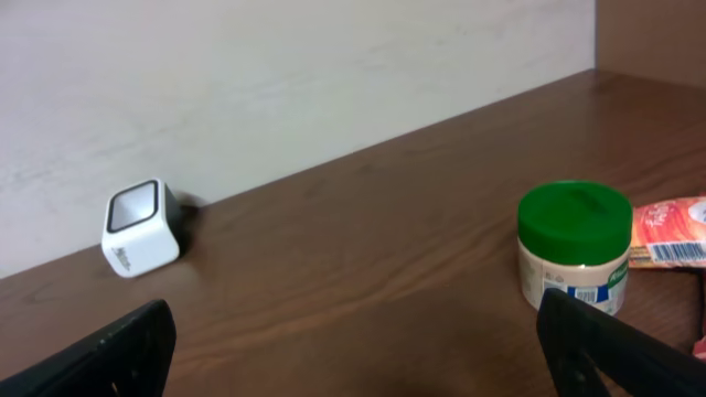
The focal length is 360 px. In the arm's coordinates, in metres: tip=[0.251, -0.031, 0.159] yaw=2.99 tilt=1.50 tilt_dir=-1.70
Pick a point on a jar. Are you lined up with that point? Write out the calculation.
Jar: pixel (575, 245)
Going straight down, the gripper lands: below the image
Offset right in the image ≈ 0.116 m
Offset up in the image ≈ 0.109 m
Image right, in the arm's axes = (cos(yaw), sin(yaw)) = (cos(2.99), sin(2.99)) = (-0.989, 0.151)
Image up, in the arm's axes = (-sin(yaw), cos(yaw)) = (-0.151, -0.989)
Move = offset right · image right + offset up · image up = 0.116 · (-0.989, 0.151) + 0.109 · (-0.151, -0.989) = (-0.131, -0.090) m
Target = tip + move = (0.251, -0.031) + (-0.131, -0.090) = (0.120, -0.121) m
Distance to move = √((-0.131)² + (-0.090)²) = 0.159 m
Lined up (within 0.02 m)? 0.159 ≥ 0.02, so no
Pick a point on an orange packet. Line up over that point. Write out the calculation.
Orange packet: pixel (672, 232)
Going straight down, the gripper lands: below the image
Offset right in the image ≈ 0.199 m
Offset up in the image ≈ 0.142 m
Image right, in the arm's axes = (cos(yaw), sin(yaw)) = (cos(2.99), sin(2.99)) = (-0.989, 0.151)
Image up, in the arm's axes = (-sin(yaw), cos(yaw)) = (-0.151, -0.989)
Move = offset right · image right + offset up · image up = 0.199 · (-0.989, 0.151) + 0.142 · (-0.151, -0.989) = (-0.218, -0.110) m
Target = tip + move = (0.251, -0.031) + (-0.218, -0.110) = (0.033, -0.141) m
Distance to move = √((-0.218)² + (-0.110)²) = 0.244 m
Lined up before moving (within 0.02 m)? 0.244 ≥ 0.02, so no
